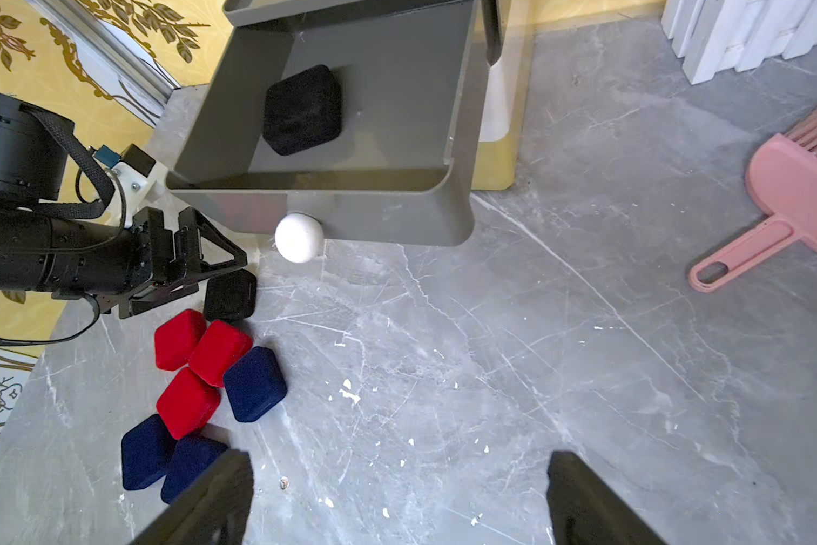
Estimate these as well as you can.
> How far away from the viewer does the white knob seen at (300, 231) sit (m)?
~0.216 meters
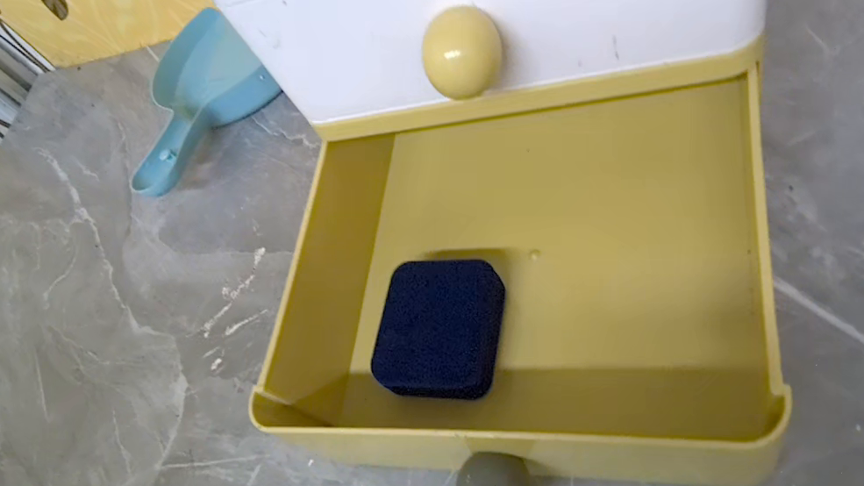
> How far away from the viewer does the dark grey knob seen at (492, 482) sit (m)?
~0.214 meters
